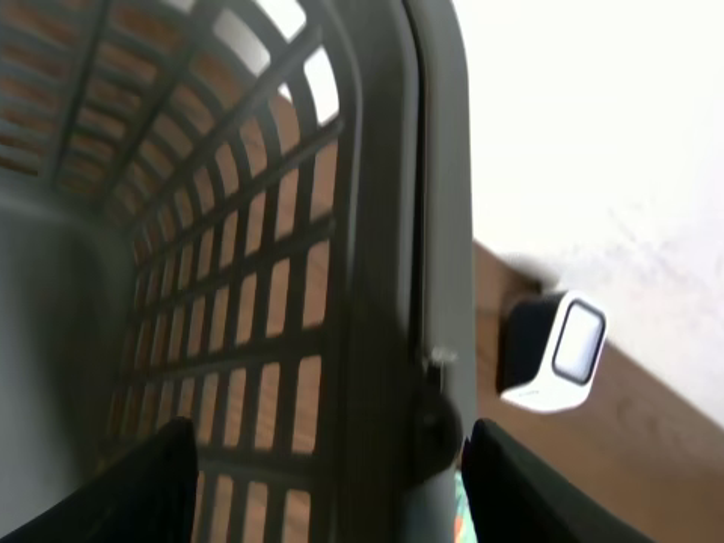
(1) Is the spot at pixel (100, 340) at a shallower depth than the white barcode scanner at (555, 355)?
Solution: yes
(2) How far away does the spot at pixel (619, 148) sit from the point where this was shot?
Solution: Roughly 42.9 cm from the viewpoint.
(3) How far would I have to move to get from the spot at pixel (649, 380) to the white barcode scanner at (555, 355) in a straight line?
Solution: It's about 35.9 cm.
